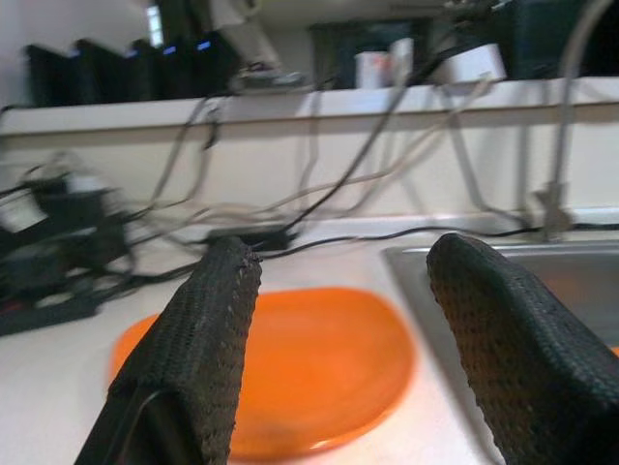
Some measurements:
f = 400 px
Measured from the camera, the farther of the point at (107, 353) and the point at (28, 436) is the point at (107, 353).
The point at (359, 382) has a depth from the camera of 26.7 cm.
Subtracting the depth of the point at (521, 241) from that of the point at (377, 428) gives -38.0 cm.
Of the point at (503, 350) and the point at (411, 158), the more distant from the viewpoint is the point at (411, 158).
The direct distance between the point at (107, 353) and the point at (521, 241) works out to 59.0 cm.
